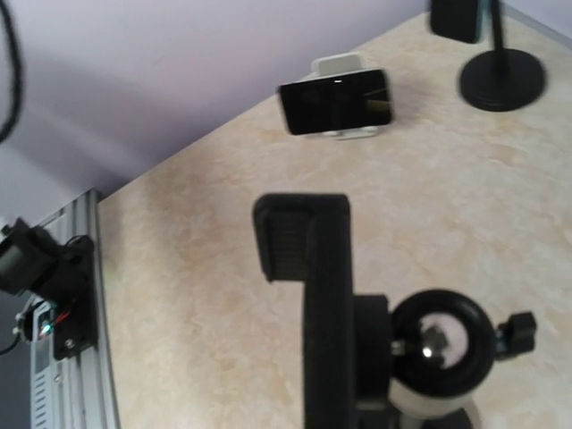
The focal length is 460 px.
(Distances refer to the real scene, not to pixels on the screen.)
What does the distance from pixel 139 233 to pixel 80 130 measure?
0.681ft

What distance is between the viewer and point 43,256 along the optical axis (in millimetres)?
505

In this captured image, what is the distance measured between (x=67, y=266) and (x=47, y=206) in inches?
9.50

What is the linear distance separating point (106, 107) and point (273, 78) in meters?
0.277

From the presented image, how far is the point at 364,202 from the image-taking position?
510 millimetres

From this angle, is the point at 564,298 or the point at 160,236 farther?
the point at 160,236

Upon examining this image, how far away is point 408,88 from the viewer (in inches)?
23.56

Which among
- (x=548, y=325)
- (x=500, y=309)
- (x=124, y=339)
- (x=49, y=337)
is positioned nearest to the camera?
(x=548, y=325)

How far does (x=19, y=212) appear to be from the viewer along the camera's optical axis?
74.3 centimetres

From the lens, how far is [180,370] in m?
0.468

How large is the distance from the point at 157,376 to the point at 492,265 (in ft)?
1.195

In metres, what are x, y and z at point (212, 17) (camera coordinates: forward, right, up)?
(0.646, -0.104, 0.295)

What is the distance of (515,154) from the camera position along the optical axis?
18.37 inches

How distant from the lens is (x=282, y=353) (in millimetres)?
436

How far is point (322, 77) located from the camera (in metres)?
0.546

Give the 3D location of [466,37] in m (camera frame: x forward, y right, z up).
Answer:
(0.413, 0.181, 0.175)

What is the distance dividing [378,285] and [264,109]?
14.48 inches

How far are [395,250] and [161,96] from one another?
45.3 cm

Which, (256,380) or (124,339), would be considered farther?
(124,339)

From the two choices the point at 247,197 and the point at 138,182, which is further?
the point at 138,182

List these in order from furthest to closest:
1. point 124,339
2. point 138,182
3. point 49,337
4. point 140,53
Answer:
point 138,182
point 140,53
point 49,337
point 124,339

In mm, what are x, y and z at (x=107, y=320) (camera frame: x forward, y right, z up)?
(555, -223, -135)

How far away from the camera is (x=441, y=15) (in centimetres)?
42.9
